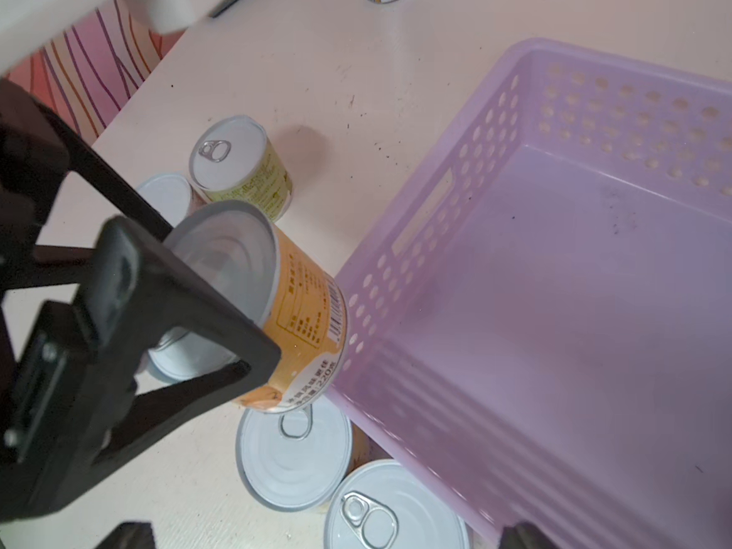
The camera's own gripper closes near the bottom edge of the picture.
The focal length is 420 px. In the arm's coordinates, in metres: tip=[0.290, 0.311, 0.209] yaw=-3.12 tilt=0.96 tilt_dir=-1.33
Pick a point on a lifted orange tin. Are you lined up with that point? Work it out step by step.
Lifted orange tin: pixel (299, 296)
Spot straight below the gripper: (417, 540)
Gap right in the image ≈ -0.027 m
Gap up in the image ≈ 0.081 m
Image right, in the arm's axes = (cos(yaw), sin(yaw)) = (cos(-3.12), sin(-3.12)) = (-1.000, -0.022)
Image up, in the arm's axes = (-sin(yaw), cos(yaw)) = (0.022, -1.000)
Move = gap right × image right + gap up × image up = -0.027 × (-1.000, -0.022) + 0.081 × (0.022, -1.000) = (0.029, -0.080) m
Target = tip + move = (0.290, 0.311) + (0.029, -0.080) = (0.319, 0.231) m
Length of the move = √(0.029² + (-0.080)²) = 0.085 m
Lined up (within 0.02 m)? 0.085 ≥ 0.02, so no
